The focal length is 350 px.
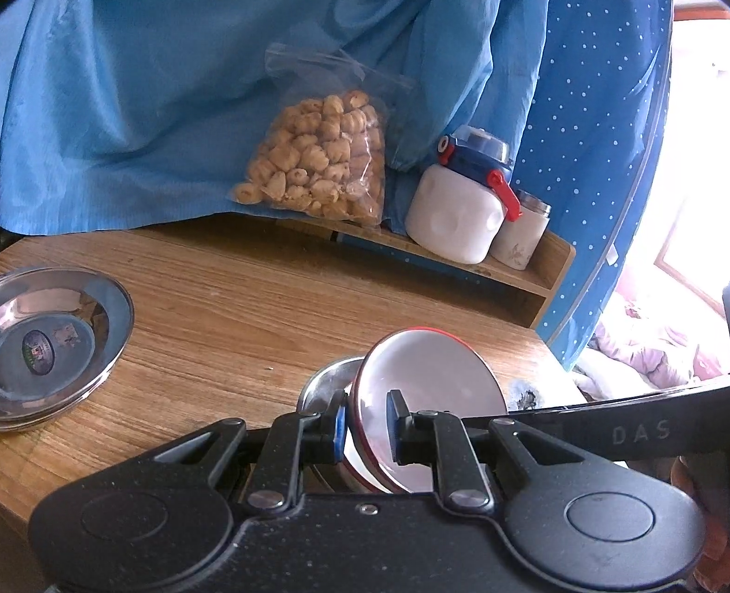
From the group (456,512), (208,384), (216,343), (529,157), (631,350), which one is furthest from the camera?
(631,350)

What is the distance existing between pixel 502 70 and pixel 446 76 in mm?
102

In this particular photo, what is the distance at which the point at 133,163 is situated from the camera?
35.5cm

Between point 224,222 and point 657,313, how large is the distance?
230.9 centimetres

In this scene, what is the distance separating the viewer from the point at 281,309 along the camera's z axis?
323 mm

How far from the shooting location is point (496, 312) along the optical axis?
0.49m

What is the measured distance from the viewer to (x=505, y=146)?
363mm

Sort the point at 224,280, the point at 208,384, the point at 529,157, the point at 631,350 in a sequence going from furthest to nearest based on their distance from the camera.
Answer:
the point at 631,350 > the point at 529,157 > the point at 224,280 > the point at 208,384

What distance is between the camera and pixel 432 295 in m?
0.47

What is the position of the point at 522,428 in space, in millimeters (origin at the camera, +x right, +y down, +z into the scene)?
(46, 38, 88)

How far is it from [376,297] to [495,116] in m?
0.29

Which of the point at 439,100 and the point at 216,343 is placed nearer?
the point at 216,343

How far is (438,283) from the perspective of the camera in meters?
0.51

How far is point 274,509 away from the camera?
5.4cm

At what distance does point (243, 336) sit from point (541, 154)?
0.49 m

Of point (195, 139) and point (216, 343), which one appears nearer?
point (216, 343)

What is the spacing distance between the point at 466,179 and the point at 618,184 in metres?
0.32

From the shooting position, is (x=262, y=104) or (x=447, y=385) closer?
(x=447, y=385)

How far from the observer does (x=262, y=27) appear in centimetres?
30.1

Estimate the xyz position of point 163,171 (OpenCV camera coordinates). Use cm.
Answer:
(-25.6, -16.4, 37.1)

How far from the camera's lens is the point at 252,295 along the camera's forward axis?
1.071 feet

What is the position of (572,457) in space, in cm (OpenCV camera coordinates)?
(5.2, 4.0, 6.9)

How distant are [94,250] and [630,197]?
0.76 m
